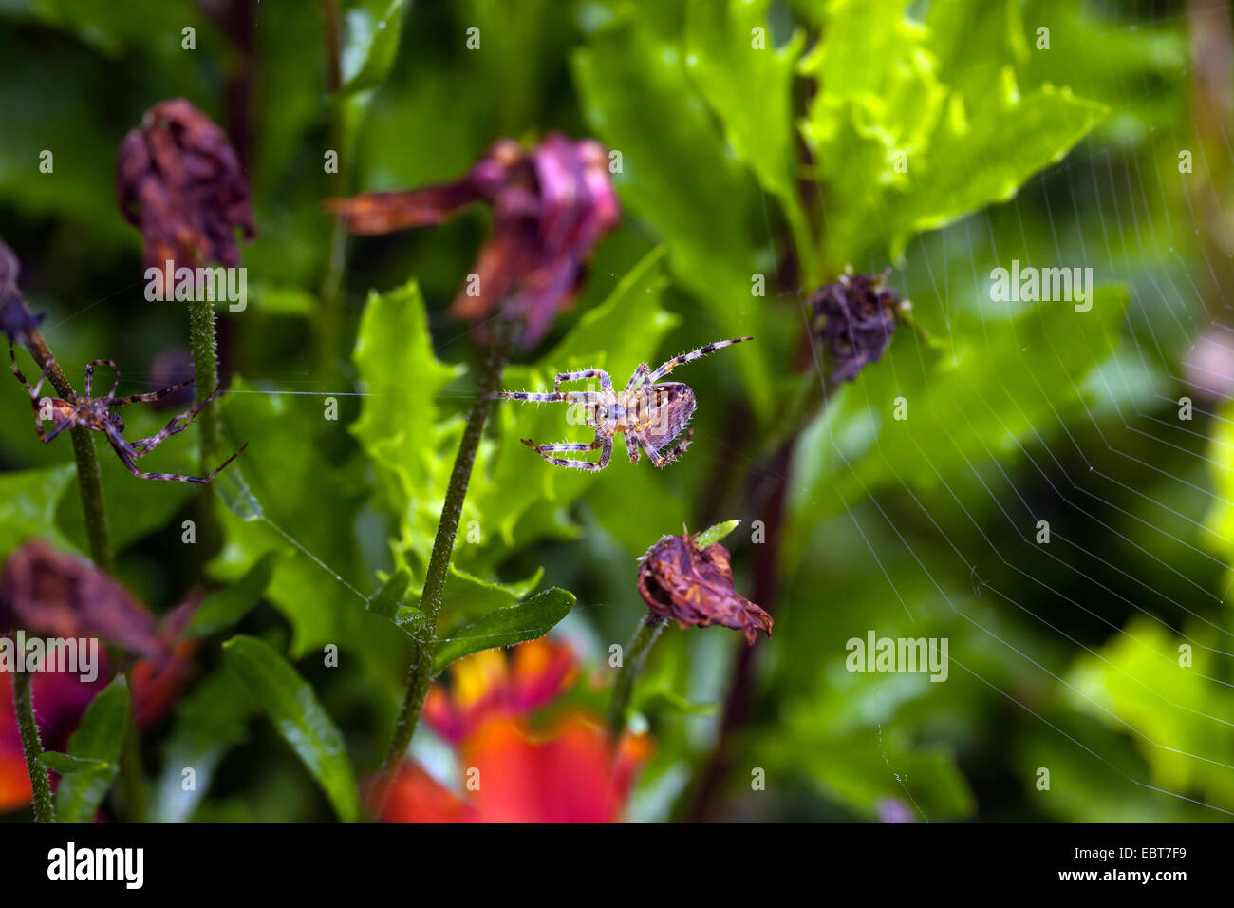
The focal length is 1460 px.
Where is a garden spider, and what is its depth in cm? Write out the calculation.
Pixel: (627, 411)
Endpoints: (523, 439), (751, 337)
Span in the image = sqrt((751 - 523)^2 + (439 - 337)^2) = 250 px
Real span: about 3.2 cm
Distance from the camera = focal length * real span / span in the image = 1460 * 3.2 / 250 = 18.7 cm
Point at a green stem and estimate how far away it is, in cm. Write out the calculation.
Pixel: (447, 546)
Endpoints: (391, 768), (502, 324)
Span in the image = sqrt((502 - 391)^2 + (768 - 324)^2) = 458 px
Real span: about 4.9 cm
Distance from the camera = focal length * real span / span in the image = 1460 * 4.9 / 458 = 15.6 cm
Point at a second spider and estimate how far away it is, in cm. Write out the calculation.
Pixel: (112, 422)
Endpoints: (13, 372), (233, 459)
Span in the image = sqrt((233 - 13)^2 + (459 - 372)^2) = 237 px
Real span: about 2.8 cm
Distance from the camera = focal length * real span / span in the image = 1460 * 2.8 / 237 = 17.2 cm
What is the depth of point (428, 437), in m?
0.197
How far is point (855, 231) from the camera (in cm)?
22.4
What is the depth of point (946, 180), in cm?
21.4
